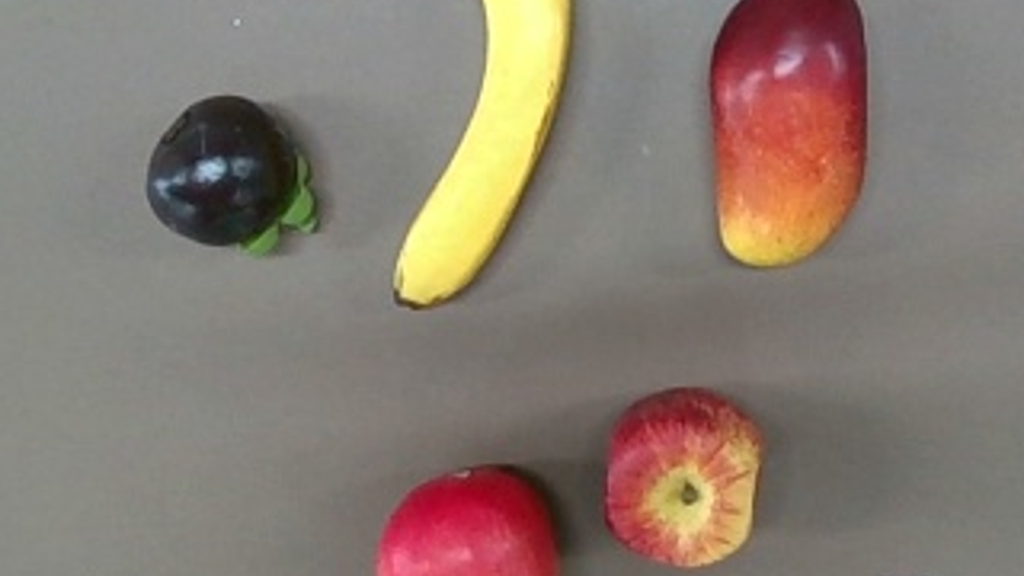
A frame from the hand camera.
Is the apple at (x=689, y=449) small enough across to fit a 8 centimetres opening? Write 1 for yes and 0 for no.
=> 1
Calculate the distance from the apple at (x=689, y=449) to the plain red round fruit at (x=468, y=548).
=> 9.9 centimetres
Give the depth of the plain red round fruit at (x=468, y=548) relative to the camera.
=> 50.2 centimetres
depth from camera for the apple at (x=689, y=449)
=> 49.3 centimetres
